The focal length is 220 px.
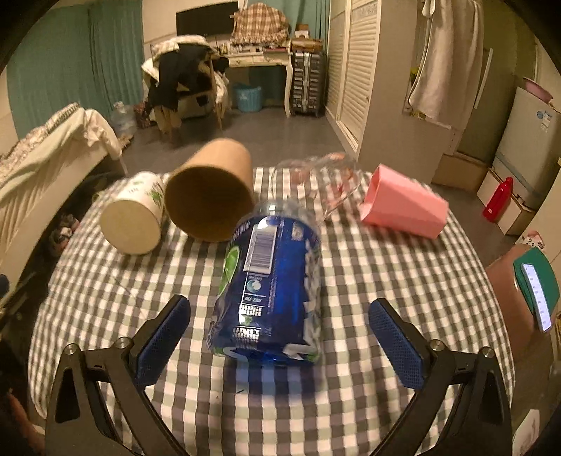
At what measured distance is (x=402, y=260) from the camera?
205 millimetres

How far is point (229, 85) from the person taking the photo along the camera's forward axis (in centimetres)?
202.6

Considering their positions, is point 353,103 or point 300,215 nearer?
point 300,215

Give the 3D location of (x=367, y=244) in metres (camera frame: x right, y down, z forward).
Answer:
(0.094, 0.010, 0.219)

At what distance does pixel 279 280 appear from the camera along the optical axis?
0.381 ft

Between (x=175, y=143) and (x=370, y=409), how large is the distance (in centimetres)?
200.6

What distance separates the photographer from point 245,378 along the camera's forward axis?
130 mm

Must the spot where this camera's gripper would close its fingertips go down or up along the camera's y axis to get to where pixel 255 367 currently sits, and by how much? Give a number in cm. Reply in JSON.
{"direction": "down", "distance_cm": 6.0}

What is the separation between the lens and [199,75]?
1.229 meters

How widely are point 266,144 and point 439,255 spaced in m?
1.526

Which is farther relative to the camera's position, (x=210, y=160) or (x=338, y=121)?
(x=338, y=121)

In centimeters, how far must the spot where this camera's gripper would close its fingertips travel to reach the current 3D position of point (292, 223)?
4.7

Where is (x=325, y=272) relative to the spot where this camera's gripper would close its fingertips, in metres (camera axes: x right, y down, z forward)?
(0.041, -0.003, 0.067)

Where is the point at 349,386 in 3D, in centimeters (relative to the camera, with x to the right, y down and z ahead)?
(5.1, 11.2, 12.6)

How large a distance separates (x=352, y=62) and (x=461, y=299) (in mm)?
1716

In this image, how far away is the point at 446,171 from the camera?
3.867 feet

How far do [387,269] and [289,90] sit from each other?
2.181 metres

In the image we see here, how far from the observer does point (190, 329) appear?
154mm

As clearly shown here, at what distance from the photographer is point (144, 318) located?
15.5 centimetres

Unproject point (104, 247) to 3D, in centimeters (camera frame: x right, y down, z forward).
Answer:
(-21.8, 1.5, 20.3)

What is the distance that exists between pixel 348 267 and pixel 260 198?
0.445ft

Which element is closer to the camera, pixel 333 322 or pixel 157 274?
pixel 333 322

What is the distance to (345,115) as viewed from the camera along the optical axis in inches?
59.14

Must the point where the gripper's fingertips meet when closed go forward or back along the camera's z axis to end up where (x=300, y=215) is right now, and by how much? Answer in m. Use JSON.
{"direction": "forward", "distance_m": 0.023}

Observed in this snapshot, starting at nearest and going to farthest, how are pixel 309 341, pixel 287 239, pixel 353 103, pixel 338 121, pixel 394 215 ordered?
pixel 309 341 < pixel 287 239 < pixel 394 215 < pixel 353 103 < pixel 338 121

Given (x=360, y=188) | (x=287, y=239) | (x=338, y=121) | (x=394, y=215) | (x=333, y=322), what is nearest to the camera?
(x=287, y=239)

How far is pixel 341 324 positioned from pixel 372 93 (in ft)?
3.765
